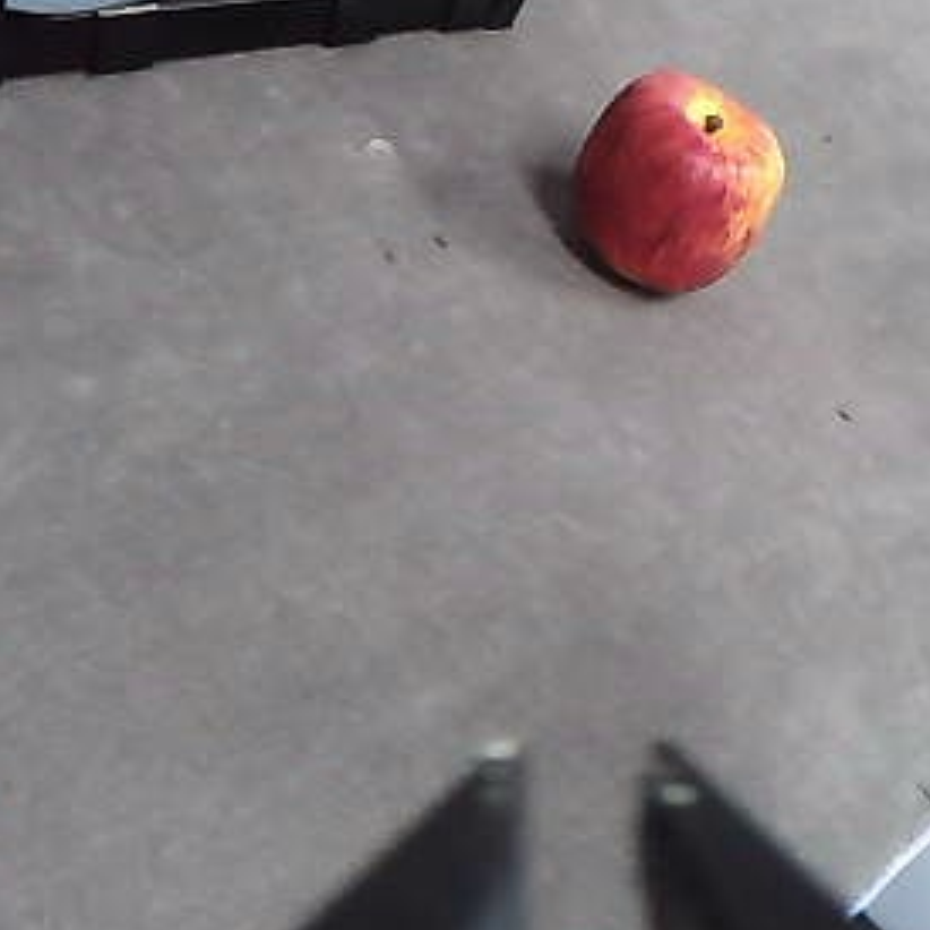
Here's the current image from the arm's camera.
Width of the apple please.
1) 21 mm 2) 38 mm 3) 128 mm 4) 70 mm
4
